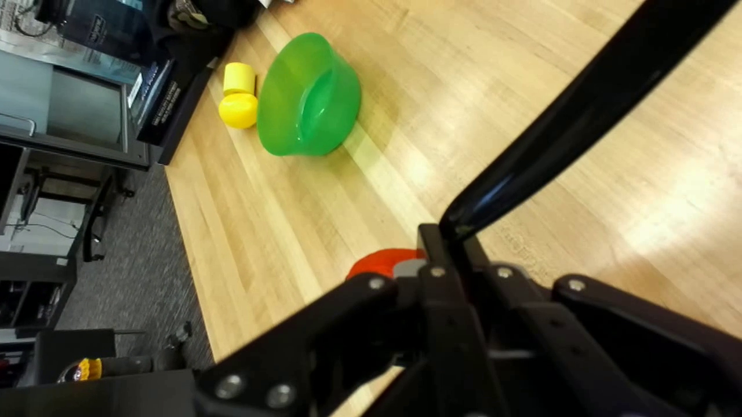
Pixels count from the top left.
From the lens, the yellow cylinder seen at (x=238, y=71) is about 0.530 meters away.
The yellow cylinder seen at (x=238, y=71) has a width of 0.037 meters.
